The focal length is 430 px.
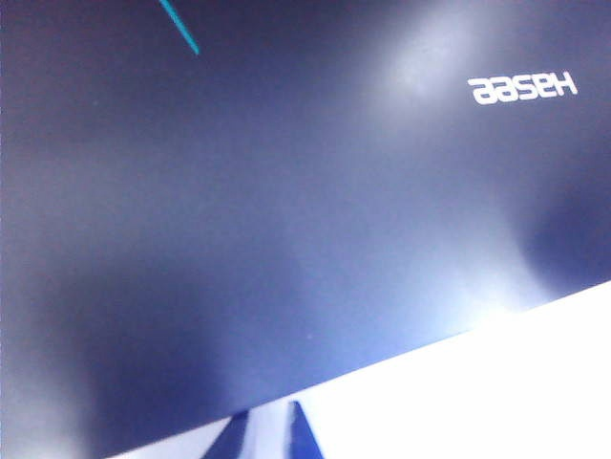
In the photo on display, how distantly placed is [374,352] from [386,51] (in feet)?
0.332

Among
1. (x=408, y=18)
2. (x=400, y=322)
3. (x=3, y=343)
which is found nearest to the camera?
(x=3, y=343)

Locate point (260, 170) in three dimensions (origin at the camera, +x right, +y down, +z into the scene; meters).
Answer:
(-0.015, -0.017, 0.123)

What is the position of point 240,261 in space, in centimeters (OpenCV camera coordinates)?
(-1.9, 0.8, 11.3)

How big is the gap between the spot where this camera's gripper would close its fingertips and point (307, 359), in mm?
18

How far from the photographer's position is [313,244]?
0.120 m

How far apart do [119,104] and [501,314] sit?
0.124m

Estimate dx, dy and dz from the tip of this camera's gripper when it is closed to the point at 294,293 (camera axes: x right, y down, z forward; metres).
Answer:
(0.004, -0.021, 0.019)

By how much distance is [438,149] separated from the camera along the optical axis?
0.143 metres

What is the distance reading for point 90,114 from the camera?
0.373 ft

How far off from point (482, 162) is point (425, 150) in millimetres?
22

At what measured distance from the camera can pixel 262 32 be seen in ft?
0.454

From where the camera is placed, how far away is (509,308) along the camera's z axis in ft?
0.431

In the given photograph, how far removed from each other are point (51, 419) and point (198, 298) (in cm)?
3.8

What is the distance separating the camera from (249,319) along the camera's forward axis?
0.109m

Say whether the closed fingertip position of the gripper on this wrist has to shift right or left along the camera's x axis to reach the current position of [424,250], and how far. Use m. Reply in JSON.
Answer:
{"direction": "right", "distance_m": 0.042}

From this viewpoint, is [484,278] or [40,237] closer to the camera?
[40,237]

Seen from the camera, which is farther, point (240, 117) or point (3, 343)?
point (240, 117)

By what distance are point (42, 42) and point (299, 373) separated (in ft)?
0.363

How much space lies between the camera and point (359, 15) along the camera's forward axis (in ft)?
0.500

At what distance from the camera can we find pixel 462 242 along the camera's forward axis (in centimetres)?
13.4

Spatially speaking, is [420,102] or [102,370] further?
[420,102]

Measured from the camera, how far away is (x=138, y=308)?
0.335ft

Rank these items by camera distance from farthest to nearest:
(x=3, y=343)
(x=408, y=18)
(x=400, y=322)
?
(x=408, y=18) > (x=400, y=322) > (x=3, y=343)

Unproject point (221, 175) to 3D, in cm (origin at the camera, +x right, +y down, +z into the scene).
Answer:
(-2.5, -1.5, 11.9)

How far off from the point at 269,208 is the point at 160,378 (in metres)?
0.050
